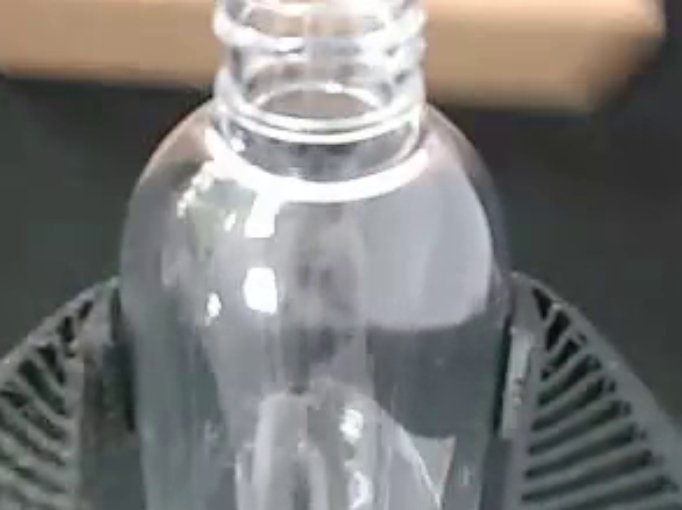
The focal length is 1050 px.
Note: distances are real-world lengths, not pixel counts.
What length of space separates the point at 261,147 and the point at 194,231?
13 mm

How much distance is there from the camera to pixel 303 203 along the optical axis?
11.0 centimetres

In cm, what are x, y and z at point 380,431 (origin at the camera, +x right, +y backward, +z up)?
(0.4, -11.9, -2.0)

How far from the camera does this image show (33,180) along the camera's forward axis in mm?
256

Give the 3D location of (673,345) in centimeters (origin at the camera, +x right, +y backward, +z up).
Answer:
(8.2, -26.7, -2.2)

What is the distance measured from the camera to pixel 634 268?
270 mm

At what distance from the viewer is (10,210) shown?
25.3 cm

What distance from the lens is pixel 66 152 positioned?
259 mm

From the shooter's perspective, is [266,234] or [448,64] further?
[448,64]

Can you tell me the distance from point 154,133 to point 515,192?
93 mm

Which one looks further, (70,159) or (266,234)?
(70,159)

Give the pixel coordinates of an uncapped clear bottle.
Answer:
[315,210]

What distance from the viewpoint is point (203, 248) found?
0.113 m

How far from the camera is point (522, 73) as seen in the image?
0.265 meters

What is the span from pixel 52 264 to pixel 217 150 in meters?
0.153

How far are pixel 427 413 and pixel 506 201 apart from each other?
15.7cm

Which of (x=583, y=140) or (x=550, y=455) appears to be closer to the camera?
(x=550, y=455)

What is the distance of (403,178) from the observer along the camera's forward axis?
0.112m
